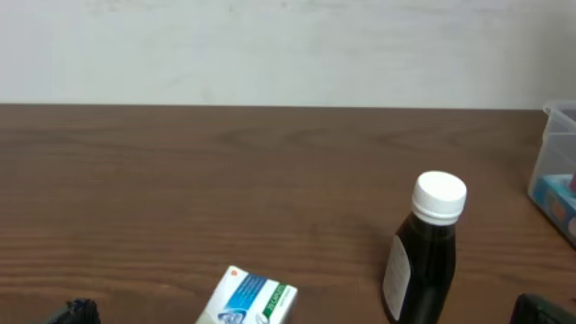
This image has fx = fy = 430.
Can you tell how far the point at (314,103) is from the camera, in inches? around 24.7 in
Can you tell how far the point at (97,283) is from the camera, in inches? around 12.9 in
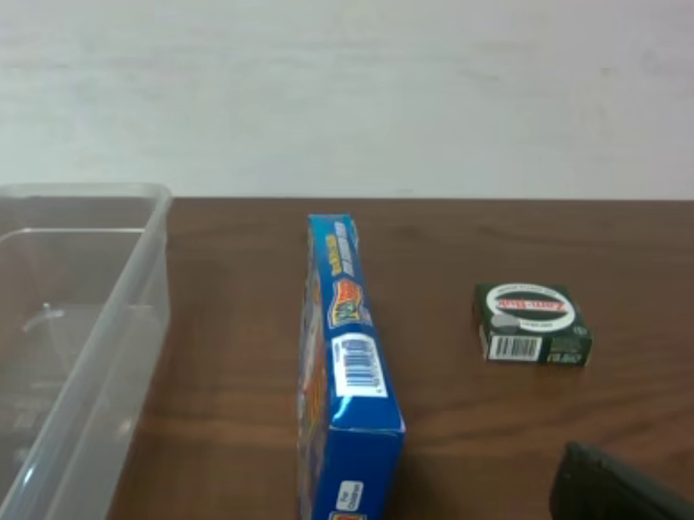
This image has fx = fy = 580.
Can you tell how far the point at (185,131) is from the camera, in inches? around 22.3 in
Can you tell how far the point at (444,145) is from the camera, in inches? around 23.3 in
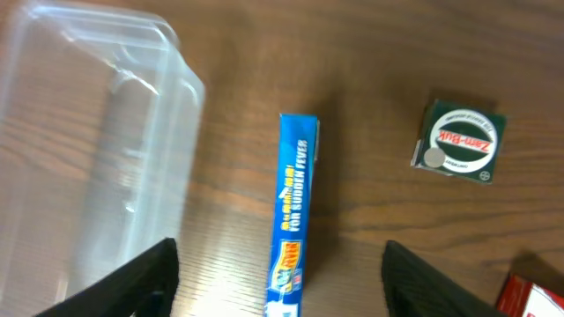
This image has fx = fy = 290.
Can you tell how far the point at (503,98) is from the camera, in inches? around 10.8 in
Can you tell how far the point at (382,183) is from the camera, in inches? around 11.0 in
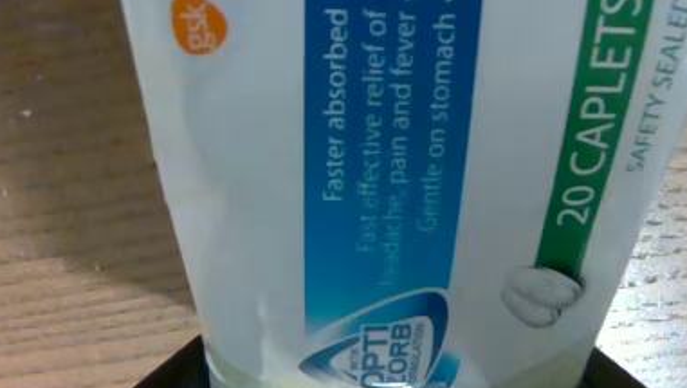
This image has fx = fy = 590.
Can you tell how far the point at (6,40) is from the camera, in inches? around 3.3 in
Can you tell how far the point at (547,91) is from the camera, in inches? around 2.0 in
